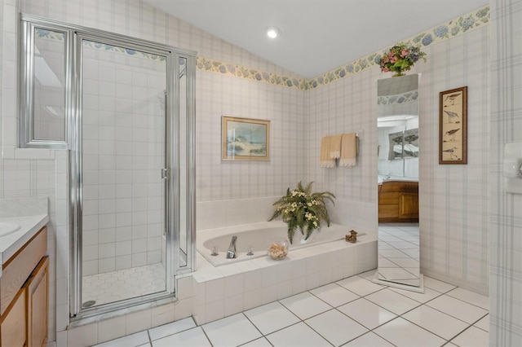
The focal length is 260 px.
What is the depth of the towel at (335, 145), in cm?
330.1
